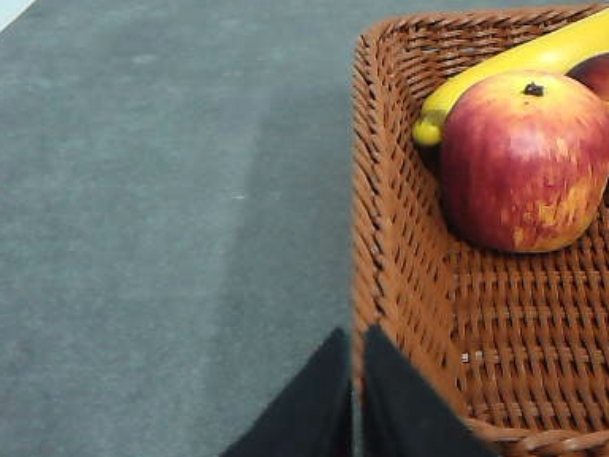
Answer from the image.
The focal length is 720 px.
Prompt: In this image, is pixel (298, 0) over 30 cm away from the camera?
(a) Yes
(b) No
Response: (a) Yes

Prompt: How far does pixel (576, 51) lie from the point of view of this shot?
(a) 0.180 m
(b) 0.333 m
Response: (b) 0.333 m

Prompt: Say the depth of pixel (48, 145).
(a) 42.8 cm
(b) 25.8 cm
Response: (a) 42.8 cm

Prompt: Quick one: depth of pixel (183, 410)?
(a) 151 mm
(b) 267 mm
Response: (b) 267 mm

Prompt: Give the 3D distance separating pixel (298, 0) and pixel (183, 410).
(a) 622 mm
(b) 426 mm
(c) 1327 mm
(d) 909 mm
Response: (b) 426 mm

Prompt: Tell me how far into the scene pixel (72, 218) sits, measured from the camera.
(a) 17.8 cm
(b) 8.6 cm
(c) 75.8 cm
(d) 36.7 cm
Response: (d) 36.7 cm

